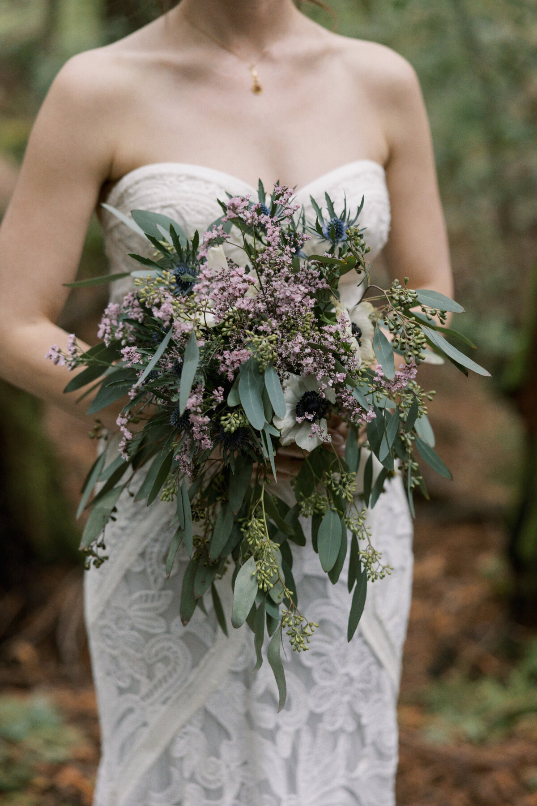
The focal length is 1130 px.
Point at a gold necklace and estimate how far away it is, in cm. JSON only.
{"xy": [250, 66], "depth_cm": 115.3}
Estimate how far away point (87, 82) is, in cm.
106.7
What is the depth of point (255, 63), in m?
1.160
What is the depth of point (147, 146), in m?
1.088
